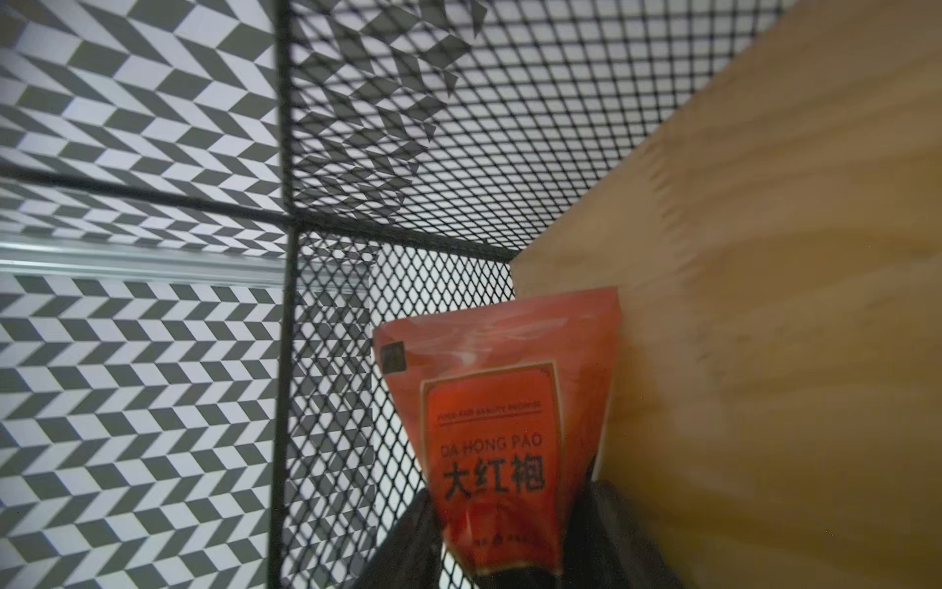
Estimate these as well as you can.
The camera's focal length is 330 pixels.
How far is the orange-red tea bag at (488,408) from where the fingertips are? 2.8 cm
